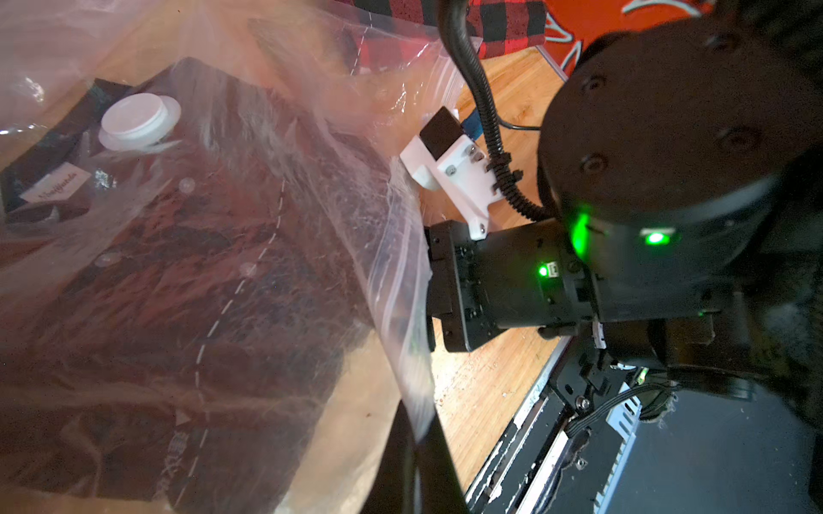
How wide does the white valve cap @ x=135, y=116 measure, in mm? about 39 millimeters
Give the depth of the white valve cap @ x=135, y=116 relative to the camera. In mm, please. about 211 millimeters
